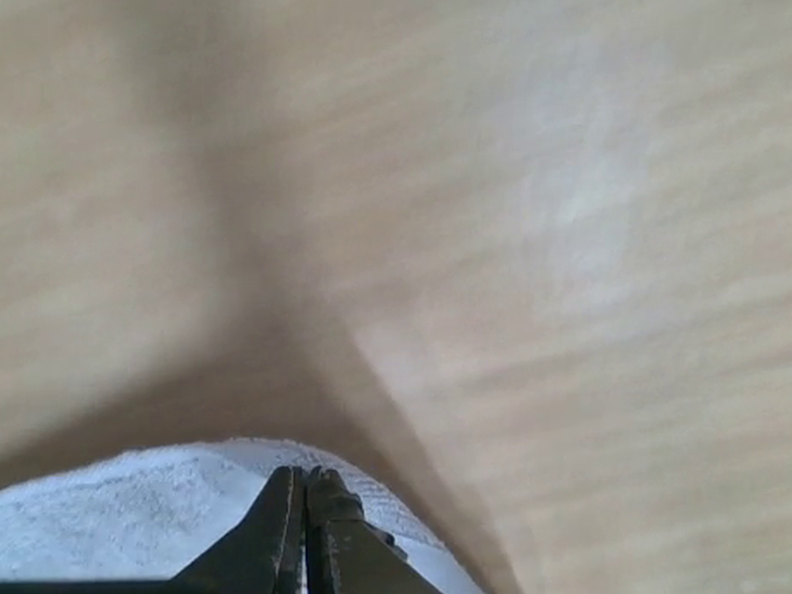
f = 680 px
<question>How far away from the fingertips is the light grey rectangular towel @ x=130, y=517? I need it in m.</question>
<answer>about 0.077 meters</answer>
